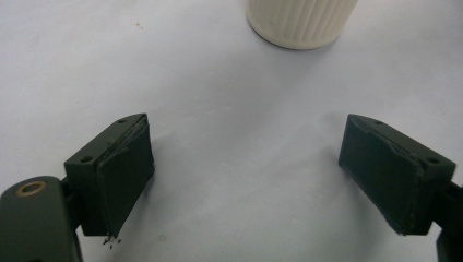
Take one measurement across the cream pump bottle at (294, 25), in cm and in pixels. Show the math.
Physical span ≈ 5.0 cm
Endpoints: (250, 25), (344, 25)
Span in the image = 344 - 250 = 94 px
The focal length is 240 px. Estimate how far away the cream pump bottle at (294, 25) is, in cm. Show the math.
Depth = focal length * physical span / span in the image = 240 * 5.0 / 94 = 12.8 cm
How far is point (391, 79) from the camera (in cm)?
12.3
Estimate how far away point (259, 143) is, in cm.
10.6
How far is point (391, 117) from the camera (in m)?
0.11
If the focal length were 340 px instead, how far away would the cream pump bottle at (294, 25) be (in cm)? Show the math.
Depth = focal length * physical span / span in the image = 340 * 5.0 / 94 = 18.1 cm
